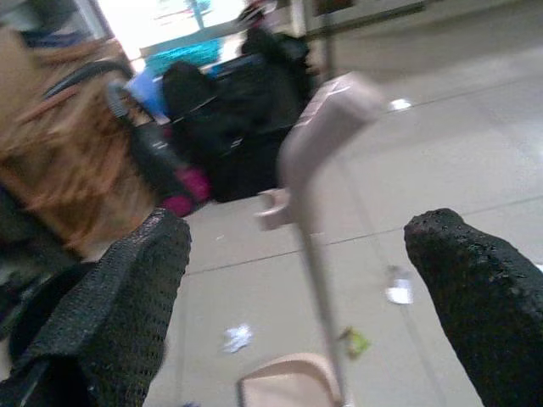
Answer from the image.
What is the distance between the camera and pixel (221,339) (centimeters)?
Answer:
84.2 centimeters
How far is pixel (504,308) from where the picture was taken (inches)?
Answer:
2.5 inches
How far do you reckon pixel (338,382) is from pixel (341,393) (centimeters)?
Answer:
6.0 centimeters
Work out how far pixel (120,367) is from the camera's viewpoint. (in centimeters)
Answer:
6.2 centimeters
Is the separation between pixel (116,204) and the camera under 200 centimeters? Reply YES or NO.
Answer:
YES
